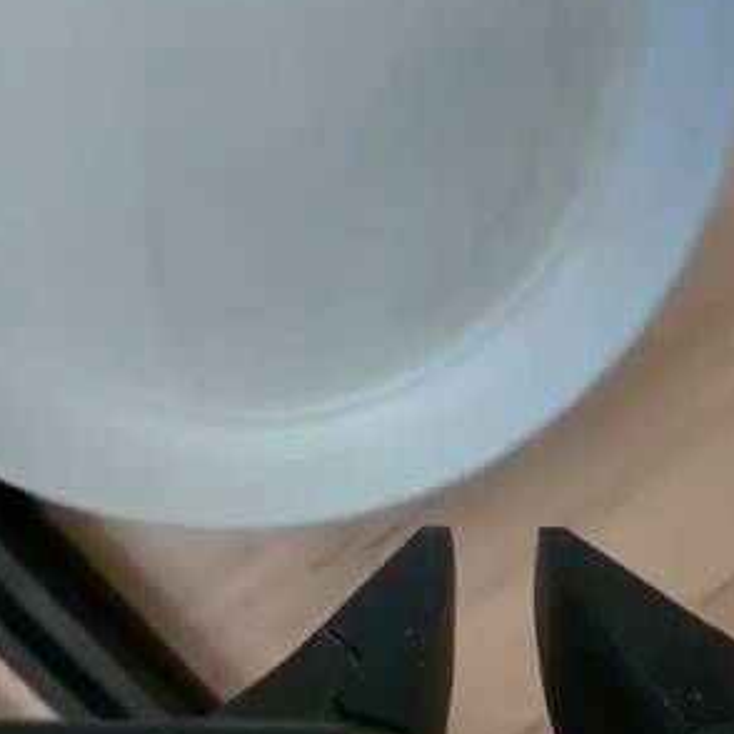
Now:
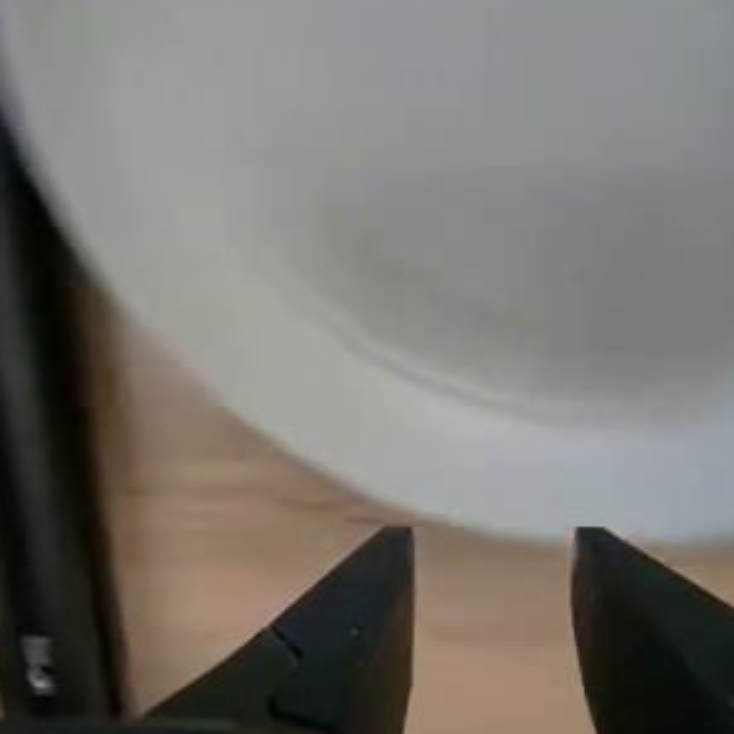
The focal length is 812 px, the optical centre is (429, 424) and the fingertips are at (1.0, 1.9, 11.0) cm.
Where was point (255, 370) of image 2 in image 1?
[209, 488]
